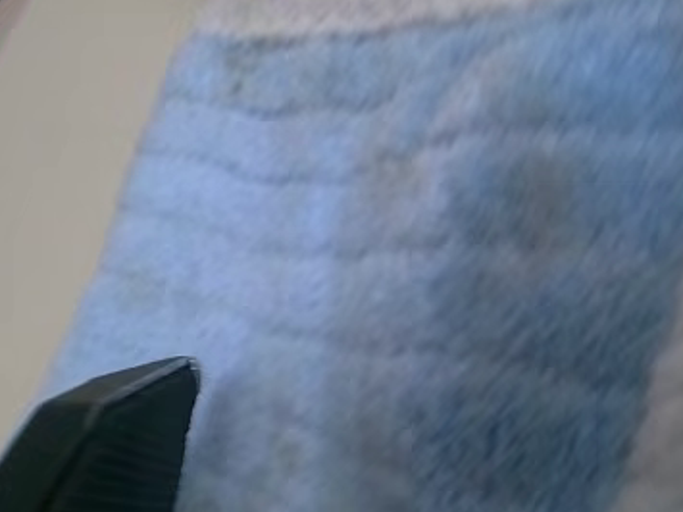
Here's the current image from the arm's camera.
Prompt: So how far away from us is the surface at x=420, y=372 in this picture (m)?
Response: Estimated at 0.077 m.

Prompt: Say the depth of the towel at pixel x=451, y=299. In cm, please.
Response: Approximately 7.7 cm.

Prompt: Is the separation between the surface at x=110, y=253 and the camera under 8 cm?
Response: No.

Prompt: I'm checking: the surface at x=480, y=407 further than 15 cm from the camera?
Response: No.

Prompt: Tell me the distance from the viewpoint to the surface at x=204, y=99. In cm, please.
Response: It's about 13.9 cm away.

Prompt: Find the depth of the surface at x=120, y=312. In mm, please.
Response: Close to 134 mm.

